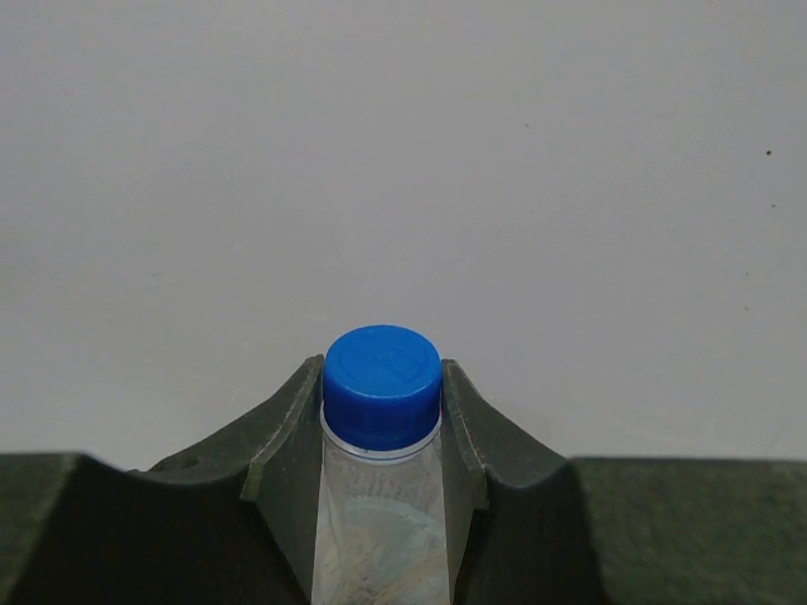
Euclidean distance to the blue-capped bottle from fingertips - 4.2 cm.
